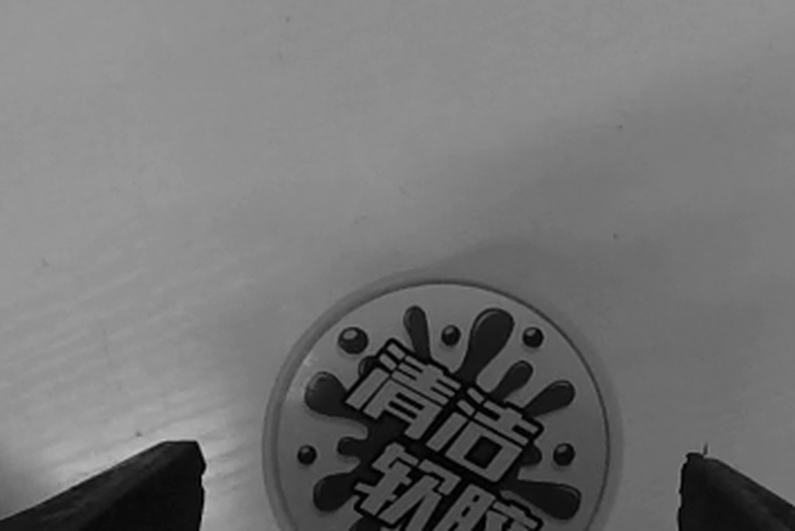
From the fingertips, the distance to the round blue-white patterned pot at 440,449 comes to 0.2in.
